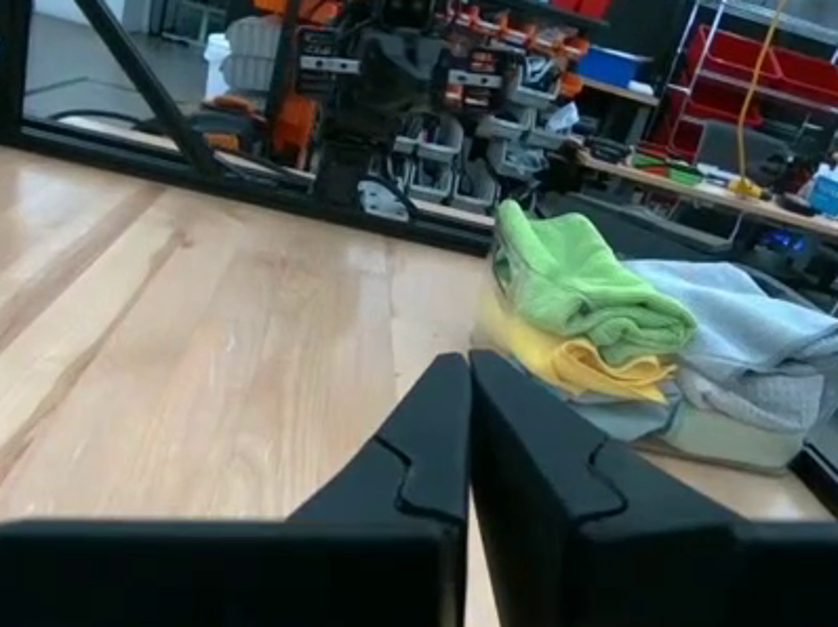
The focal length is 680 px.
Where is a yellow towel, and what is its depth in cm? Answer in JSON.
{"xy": [559, 360], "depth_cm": 43.7}
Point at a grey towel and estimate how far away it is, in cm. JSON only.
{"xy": [775, 360], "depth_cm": 45.8}
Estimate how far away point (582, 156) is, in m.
2.45
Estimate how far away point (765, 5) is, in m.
4.69
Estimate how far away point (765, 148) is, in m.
2.87
